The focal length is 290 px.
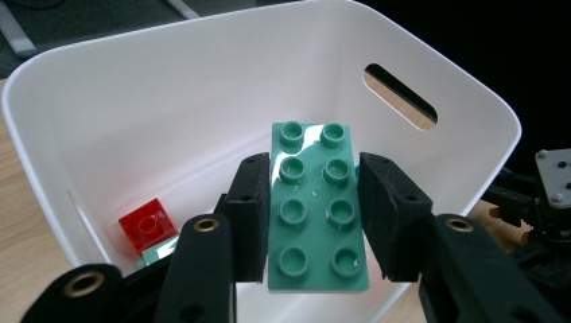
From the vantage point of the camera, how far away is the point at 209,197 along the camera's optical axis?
10.49 inches

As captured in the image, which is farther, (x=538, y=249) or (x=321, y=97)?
(x=321, y=97)

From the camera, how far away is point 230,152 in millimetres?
297

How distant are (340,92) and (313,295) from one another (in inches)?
7.84

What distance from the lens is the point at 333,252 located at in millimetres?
93

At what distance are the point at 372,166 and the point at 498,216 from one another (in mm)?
290

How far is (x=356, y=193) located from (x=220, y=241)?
6.2 cm

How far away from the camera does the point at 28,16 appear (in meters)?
1.305

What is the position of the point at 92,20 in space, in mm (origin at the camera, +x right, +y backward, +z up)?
(-924, -1388, 675)

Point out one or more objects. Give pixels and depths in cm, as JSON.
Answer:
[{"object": "white bin", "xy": [133, 101], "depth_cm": 18.7}, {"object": "red brick", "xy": [147, 224], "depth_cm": 21.7}, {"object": "teal two-by-four brick", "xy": [314, 207], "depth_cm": 10.6}]

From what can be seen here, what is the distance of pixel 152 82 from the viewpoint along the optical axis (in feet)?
0.614

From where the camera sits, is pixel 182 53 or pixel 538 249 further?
pixel 538 249

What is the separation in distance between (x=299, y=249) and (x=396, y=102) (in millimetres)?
392

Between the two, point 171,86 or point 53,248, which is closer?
point 171,86

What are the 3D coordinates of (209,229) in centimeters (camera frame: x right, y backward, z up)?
(-1.7, -6.8, -1.6)

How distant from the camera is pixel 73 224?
0.113 metres

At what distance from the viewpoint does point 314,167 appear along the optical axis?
122 millimetres

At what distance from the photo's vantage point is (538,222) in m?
0.249
